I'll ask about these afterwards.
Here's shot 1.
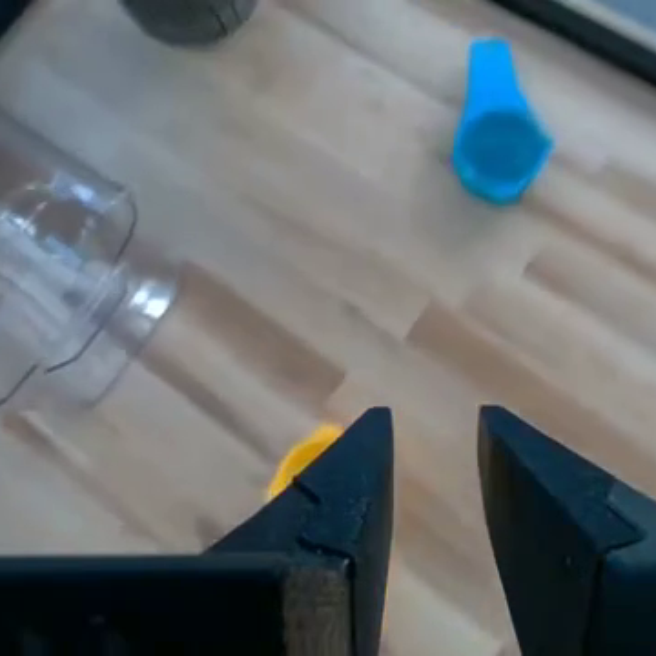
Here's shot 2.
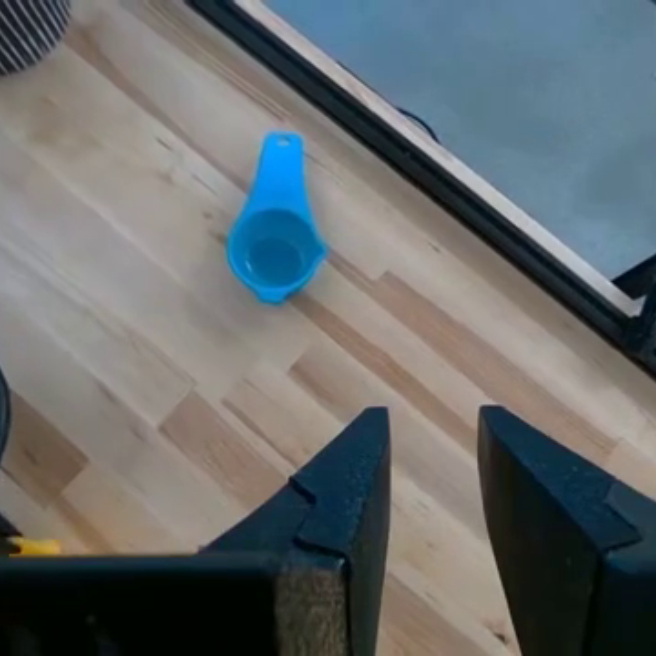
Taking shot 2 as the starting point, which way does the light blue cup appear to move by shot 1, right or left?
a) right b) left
a
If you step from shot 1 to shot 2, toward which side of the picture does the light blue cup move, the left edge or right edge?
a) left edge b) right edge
a
